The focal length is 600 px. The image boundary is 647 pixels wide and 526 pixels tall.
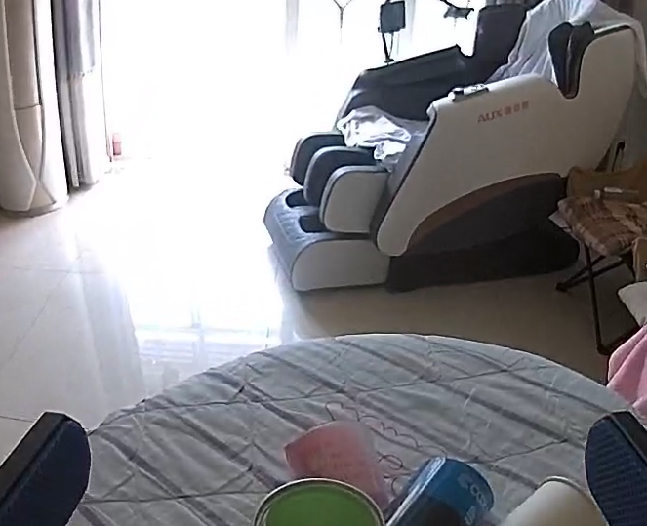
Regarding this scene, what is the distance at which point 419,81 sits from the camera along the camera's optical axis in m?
2.27

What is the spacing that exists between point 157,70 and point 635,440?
3236 mm

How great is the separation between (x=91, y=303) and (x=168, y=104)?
1.52 meters

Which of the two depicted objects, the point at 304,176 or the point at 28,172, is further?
the point at 28,172

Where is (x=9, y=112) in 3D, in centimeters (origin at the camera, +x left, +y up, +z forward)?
(139.5, 65.4, 234.7)

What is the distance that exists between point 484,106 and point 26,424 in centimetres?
160.6

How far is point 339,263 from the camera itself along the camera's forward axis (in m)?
2.03

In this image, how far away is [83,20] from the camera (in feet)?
8.20

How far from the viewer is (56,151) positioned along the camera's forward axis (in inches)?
102.12

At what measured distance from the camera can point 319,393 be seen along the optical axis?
0.57 metres

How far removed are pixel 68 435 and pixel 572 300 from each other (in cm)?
219.6

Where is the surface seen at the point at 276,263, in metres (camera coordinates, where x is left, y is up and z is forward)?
(0.175, 0.000, 2.251)

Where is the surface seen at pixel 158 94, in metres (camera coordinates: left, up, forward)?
(0.891, 0.904, 3.068)

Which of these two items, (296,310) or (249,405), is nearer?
(249,405)

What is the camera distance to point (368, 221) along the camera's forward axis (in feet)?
6.47

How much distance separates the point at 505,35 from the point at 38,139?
6.844 feet

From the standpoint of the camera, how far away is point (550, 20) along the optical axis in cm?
208.2

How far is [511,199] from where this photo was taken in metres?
1.99

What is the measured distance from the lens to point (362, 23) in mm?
2793

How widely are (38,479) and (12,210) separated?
287.2 cm

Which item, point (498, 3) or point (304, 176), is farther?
point (498, 3)

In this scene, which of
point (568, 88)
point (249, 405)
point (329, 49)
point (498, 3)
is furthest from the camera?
point (329, 49)

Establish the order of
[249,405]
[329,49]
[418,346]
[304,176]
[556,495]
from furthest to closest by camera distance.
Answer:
[329,49]
[304,176]
[418,346]
[249,405]
[556,495]
